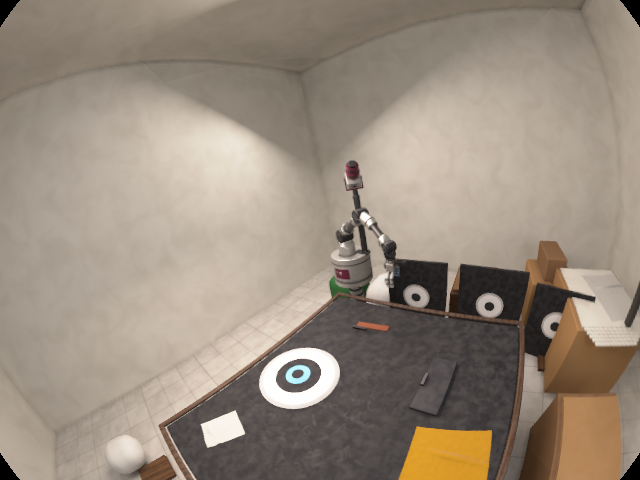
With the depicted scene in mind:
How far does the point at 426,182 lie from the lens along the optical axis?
3.021 m

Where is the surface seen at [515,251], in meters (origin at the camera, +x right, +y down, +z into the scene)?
(2.733, 0.161, 2.429)

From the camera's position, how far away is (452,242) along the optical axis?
305.6cm

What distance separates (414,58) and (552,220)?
2897 millimetres

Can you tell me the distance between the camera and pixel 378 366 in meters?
1.085

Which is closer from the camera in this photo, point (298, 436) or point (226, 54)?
point (298, 436)

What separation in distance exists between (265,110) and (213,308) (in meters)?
3.001

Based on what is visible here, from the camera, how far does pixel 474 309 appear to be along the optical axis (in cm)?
178.4

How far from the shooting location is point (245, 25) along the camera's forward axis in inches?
70.04

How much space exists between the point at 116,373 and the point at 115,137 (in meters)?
2.682

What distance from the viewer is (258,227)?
3.242 m

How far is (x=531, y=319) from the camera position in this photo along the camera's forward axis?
4.353 feet

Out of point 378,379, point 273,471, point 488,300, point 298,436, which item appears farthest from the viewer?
point 488,300

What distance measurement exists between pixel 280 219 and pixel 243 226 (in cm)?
67.0

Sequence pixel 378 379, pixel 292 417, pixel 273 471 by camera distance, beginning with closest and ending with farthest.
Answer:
pixel 273 471 < pixel 292 417 < pixel 378 379

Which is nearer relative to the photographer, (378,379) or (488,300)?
(378,379)

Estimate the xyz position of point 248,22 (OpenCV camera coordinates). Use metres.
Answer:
(-0.823, -2.503, 1.736)

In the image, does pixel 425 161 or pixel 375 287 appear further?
pixel 425 161

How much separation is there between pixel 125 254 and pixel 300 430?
2.385 meters

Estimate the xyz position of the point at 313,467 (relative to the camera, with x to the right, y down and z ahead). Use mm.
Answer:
(-26, 896, 598)

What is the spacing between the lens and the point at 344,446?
67.9 centimetres

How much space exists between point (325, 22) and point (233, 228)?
119.54 inches

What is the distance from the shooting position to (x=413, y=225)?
3391 millimetres
